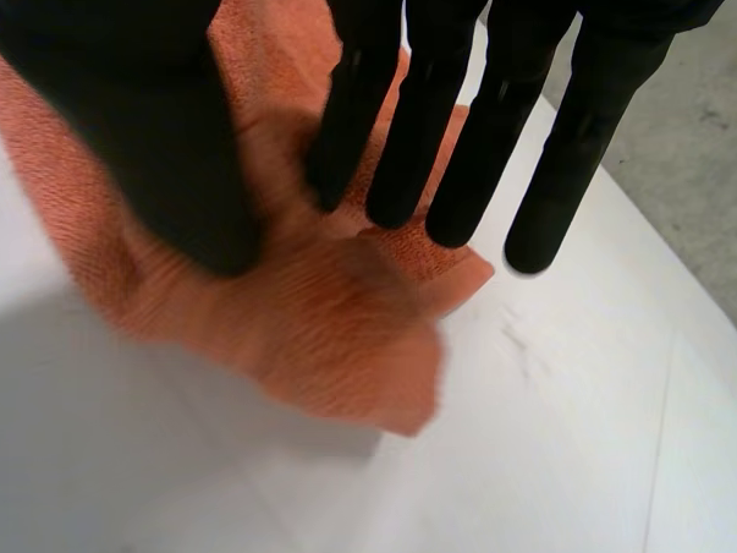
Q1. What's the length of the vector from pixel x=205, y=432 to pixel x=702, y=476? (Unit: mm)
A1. approx 312mm

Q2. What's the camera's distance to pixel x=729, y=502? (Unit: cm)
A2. Its depth is about 30.1cm.

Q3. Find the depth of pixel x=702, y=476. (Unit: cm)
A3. Somewhere near 29.7cm.

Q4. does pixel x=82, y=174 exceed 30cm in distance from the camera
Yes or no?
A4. No

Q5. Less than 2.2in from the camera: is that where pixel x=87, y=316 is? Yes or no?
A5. No

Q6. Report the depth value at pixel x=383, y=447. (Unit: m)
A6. It's roughly 0.170m from the lens.

